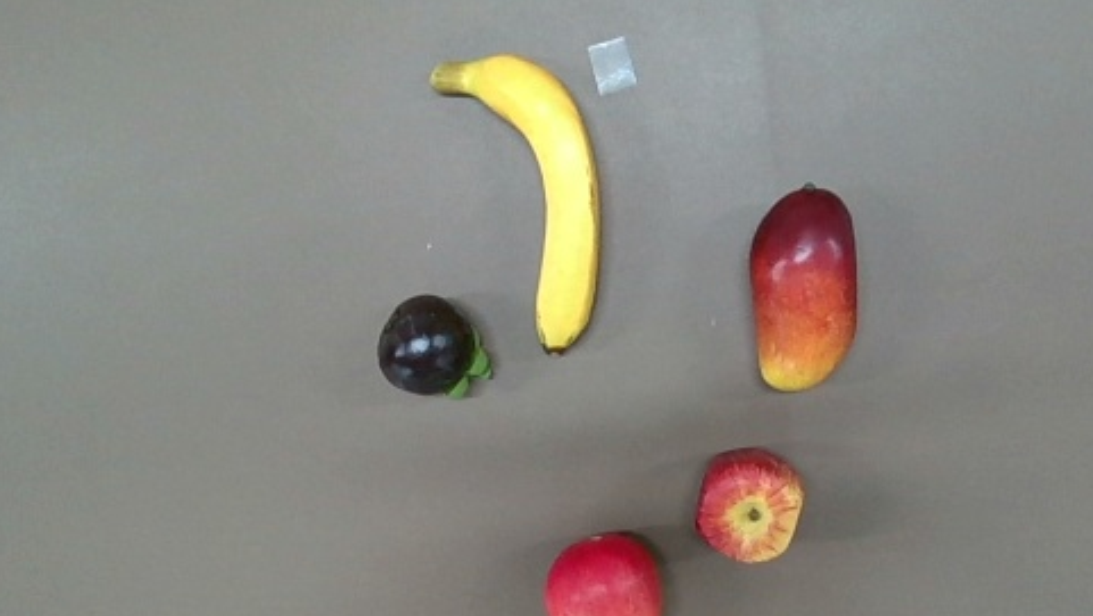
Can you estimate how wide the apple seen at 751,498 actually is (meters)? About 0.061 meters.
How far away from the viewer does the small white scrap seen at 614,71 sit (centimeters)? Around 54.2 centimeters.
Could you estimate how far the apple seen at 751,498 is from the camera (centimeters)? About 53.1 centimeters from the camera.
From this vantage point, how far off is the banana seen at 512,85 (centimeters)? Estimated at 52.4 centimeters.
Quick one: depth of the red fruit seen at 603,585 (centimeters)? Roughly 54.8 centimeters.
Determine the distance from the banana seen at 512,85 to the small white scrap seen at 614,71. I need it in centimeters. It comes to 6.5 centimeters.
